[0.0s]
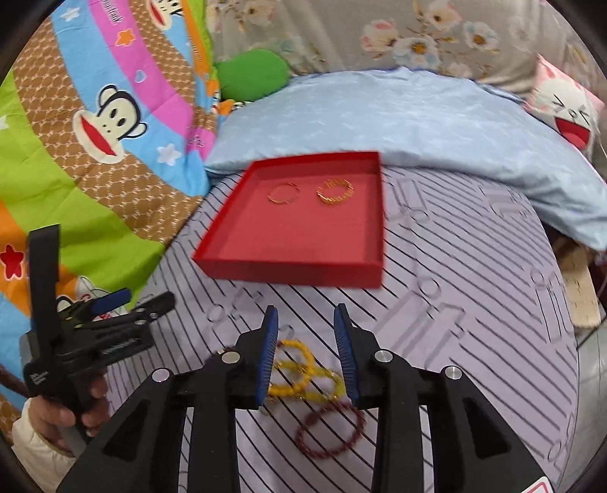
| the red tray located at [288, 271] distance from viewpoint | 26.3 cm. |
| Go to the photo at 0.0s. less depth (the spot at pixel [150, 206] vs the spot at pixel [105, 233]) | The spot at pixel [105, 233]. |
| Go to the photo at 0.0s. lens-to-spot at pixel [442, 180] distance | 34.9 cm. |
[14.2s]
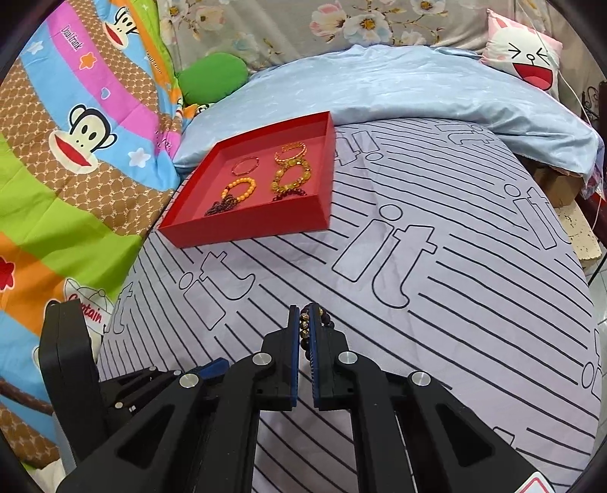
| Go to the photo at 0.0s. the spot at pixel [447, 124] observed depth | 42.3 cm. |
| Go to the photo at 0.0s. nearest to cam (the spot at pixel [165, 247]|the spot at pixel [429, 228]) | The spot at pixel [429, 228]. |
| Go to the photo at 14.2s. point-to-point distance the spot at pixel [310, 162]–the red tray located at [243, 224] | 16.1 cm. |
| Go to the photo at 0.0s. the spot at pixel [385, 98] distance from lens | 58.1 cm. |
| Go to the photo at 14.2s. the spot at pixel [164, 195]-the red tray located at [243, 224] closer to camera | The red tray located at [243, 224]. |
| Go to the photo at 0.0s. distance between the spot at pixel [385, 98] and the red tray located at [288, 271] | 65.7 cm. |
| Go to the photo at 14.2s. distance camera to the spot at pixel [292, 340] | 8.9 cm. |
